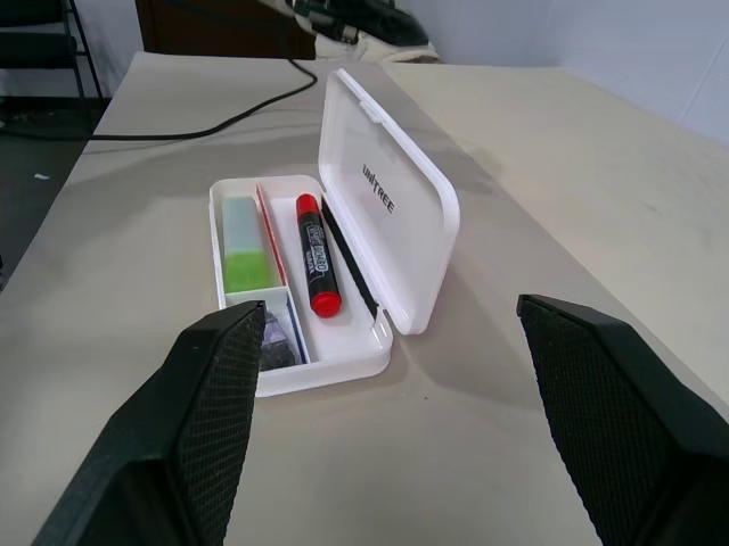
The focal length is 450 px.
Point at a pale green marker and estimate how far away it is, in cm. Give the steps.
Pixel: (246, 272)
Edge pixels: (223, 246), (262, 240)
Span in the image = sqrt((262 - 223)^2 + (246 - 240)^2) = 39 px
Actual span ≈ 2.4 cm
Distance = focal length * actual span / span in the image = 450 * 2.4 / 39 = 27.7 cm
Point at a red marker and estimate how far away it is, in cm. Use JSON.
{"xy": [325, 300], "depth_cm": 25.5}
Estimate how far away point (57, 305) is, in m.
0.25
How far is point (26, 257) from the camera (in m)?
0.28
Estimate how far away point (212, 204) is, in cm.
31.7
